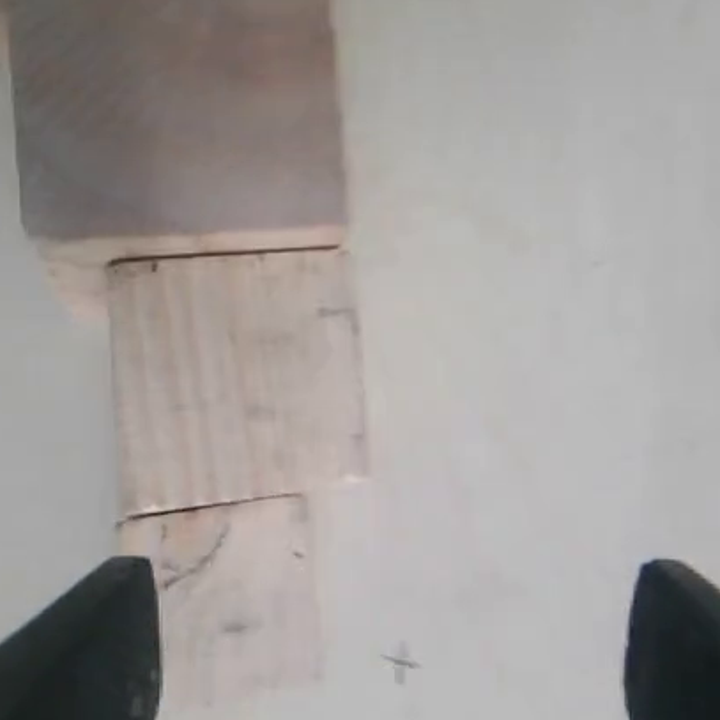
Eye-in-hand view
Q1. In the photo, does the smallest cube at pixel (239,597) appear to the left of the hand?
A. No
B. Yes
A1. B

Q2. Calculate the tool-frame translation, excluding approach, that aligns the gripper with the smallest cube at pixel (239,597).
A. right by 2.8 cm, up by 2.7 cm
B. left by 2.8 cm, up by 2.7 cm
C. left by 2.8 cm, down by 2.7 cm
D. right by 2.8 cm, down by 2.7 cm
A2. C

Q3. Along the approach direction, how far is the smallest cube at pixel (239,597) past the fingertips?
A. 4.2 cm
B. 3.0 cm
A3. A

